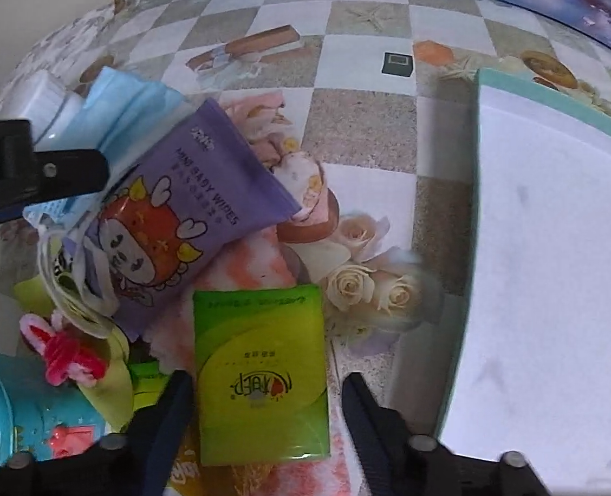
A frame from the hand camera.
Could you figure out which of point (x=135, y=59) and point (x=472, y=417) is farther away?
point (x=135, y=59)
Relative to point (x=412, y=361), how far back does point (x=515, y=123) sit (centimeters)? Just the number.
2.6
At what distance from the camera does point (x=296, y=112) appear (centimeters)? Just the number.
19.5
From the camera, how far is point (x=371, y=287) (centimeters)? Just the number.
15.4
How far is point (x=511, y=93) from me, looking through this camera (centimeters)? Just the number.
15.6
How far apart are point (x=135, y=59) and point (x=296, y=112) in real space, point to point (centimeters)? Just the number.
20.0
